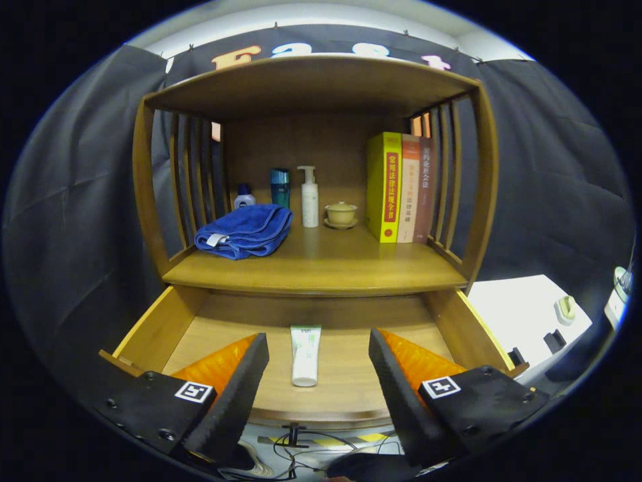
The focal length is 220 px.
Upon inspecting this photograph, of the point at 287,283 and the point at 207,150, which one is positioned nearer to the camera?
the point at 287,283

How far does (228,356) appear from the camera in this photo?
10.0 cm

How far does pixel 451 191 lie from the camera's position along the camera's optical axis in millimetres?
357

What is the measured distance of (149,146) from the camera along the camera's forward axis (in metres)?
0.255

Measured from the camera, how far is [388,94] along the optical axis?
0.335 meters

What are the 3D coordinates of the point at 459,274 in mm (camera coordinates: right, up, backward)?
(241, -63, -322)

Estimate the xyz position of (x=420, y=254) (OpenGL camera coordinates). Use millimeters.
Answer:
(203, -29, -411)

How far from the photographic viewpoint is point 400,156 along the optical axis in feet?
1.306

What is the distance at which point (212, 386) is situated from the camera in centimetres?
6.3

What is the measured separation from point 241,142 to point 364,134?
0.346m

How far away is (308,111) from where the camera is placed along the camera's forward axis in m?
0.485

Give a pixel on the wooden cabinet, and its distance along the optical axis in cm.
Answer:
(312, 173), 54.9 cm

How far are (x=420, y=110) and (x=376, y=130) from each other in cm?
15.1

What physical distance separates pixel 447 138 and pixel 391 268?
1.046 feet

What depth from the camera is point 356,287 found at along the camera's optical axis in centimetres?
30.7

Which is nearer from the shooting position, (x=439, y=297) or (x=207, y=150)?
(x=439, y=297)

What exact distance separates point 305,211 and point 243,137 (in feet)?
1.026

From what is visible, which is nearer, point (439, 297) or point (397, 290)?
point (397, 290)
